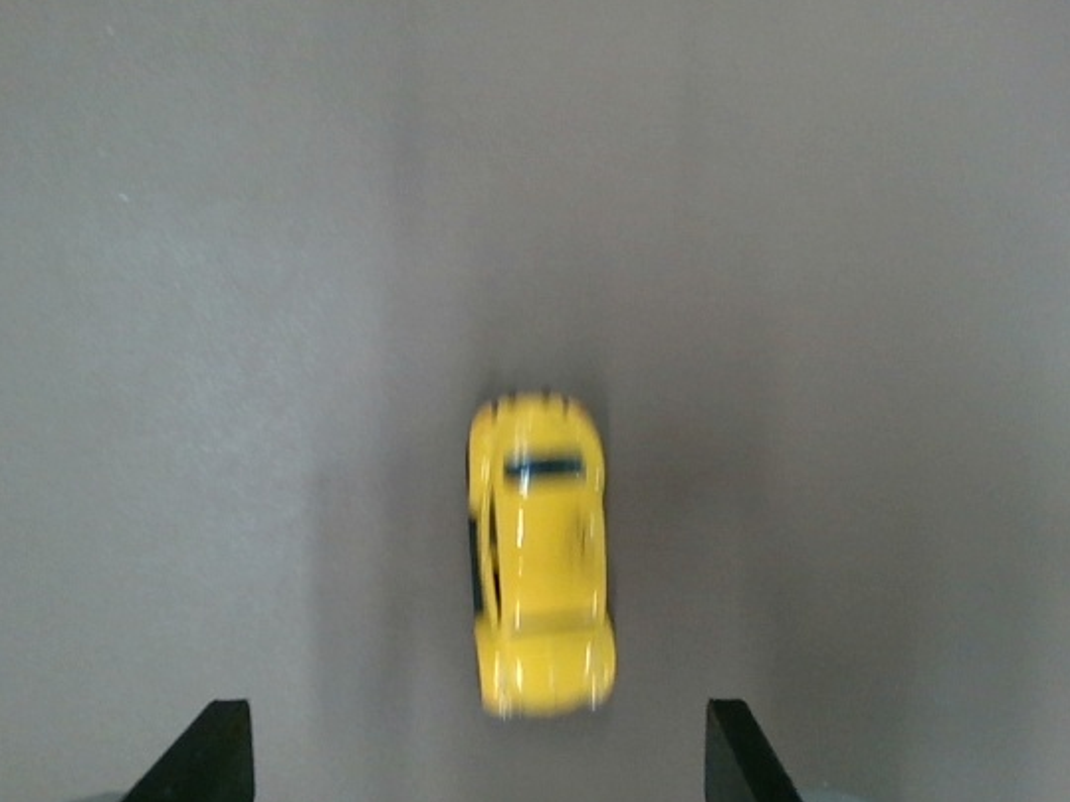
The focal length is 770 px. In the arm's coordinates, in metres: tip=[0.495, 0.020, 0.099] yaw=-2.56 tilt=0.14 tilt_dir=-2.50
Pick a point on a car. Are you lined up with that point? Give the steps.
Car: at (539, 585)
Spot straight below the gripper: (457, 580)
Error right in the picture ~ 0.022 m
Error up in the picture ~ 0.010 m
Picture right, in the arm's axes = (cos(yaw), sin(yaw)) = (cos(-2.56), sin(-2.56)) = (-0.836, -0.549)
Picture up, in the arm's axes = (-sin(yaw), cos(yaw)) = (0.549, -0.836)
Move = error right * picture right + error up * picture up = 0.022 * (-0.836, -0.549) + 0.010 * (0.549, -0.836) = (-0.013, -0.020) m
New position = tip + move = (0.495, 0.020) + (-0.013, -0.020) = (0.482, 0.000) m
Distance to move = sqrt((-0.013)**2 + (-0.020)**2) = 0.024 m
Lined up (within 0.02 m)? 0.024 >= 0.02, so no
